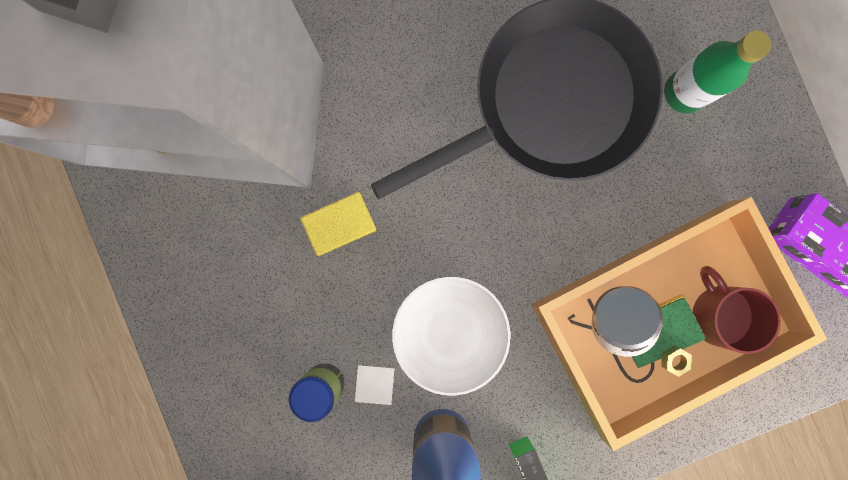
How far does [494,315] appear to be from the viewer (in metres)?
1.05

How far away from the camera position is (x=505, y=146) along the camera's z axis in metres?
1.04

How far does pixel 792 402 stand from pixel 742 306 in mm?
145

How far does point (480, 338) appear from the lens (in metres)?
1.07

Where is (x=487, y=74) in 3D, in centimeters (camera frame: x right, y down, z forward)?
(8.3, -21.7, 105.3)

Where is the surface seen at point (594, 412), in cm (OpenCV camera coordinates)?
(21.1, 21.4, 99.4)

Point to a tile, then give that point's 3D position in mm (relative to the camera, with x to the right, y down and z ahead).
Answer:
(374, 385), at (-66, 194, 1067)

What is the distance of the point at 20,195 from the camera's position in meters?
1.94

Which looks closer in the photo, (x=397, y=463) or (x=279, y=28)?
(x=279, y=28)

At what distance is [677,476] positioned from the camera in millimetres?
1915

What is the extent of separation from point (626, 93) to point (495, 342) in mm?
377

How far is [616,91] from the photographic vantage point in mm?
1077

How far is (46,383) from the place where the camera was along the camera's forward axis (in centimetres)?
192.3

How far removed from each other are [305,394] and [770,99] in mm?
724

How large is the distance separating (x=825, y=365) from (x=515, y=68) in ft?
1.88

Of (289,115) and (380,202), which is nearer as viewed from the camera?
(289,115)

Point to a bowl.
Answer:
(451, 336)

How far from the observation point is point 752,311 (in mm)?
1061

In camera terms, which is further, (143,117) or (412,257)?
(412,257)
